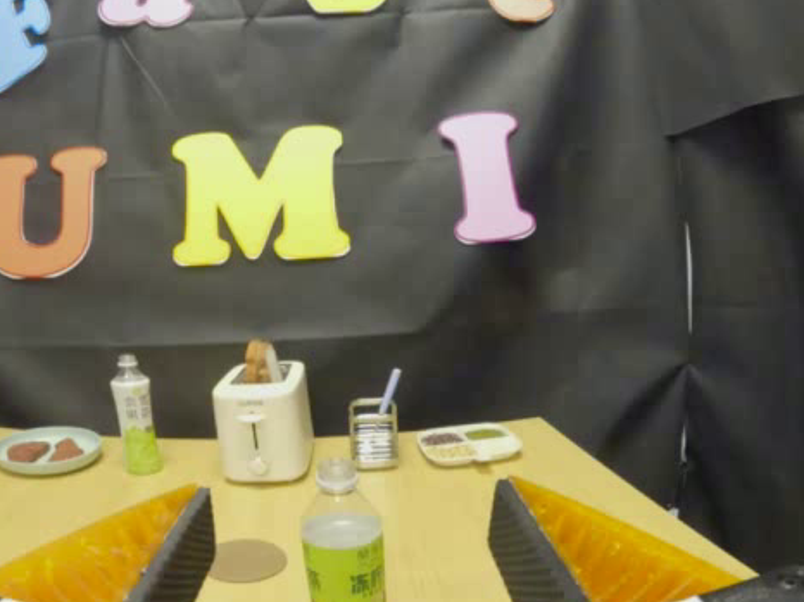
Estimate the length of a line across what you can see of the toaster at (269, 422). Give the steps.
Physical span: about 13.9 cm
Opposite edges: (216, 427), (311, 419)
Span in pixels = sqrt((311 - 216)^2 + (427 - 419)^2) = 95 px
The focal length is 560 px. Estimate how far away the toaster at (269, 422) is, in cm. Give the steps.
Distance = focal length * physical span / span in pixels = 560 * 13.9 / 95 = 81.9 cm
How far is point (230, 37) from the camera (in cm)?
107.3
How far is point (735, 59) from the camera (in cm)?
80.4
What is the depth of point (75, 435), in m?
0.890
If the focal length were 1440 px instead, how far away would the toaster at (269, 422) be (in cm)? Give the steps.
Distance = focal length * physical span / span in pixels = 1440 * 13.9 / 95 = 210.7 cm
